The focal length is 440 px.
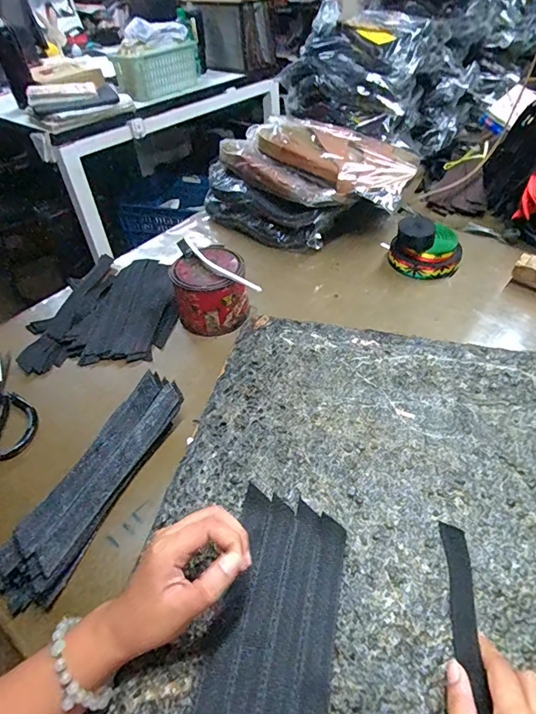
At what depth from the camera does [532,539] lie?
40.2 cm

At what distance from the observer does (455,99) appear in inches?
40.07

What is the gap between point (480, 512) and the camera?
1.380ft

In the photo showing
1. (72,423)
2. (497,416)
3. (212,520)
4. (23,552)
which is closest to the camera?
(212,520)

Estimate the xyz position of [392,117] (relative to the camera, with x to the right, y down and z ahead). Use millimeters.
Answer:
(240, -461, 828)

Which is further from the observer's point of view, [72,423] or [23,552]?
[72,423]

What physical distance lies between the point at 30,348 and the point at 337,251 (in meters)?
0.519

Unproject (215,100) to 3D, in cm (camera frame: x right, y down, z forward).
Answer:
(-19.9, -97.0, 163.6)

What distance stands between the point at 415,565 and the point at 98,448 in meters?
0.339

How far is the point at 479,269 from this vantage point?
719 mm

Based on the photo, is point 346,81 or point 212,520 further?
point 346,81

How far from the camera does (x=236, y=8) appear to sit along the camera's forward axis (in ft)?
5.072

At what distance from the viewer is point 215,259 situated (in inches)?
24.63

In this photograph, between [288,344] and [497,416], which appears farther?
[288,344]

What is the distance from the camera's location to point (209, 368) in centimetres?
58.4

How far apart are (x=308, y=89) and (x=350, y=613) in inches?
36.25

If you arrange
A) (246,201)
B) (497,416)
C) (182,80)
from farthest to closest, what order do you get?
(182,80), (246,201), (497,416)

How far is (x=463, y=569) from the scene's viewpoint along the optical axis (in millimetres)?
376

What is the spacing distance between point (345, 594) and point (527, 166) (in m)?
0.800

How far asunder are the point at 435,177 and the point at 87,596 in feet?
3.393

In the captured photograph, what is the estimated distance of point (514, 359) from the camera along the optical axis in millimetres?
566

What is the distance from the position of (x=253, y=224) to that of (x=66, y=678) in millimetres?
698

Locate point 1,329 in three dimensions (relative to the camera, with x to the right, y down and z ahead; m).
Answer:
(-0.414, -0.043, 0.683)
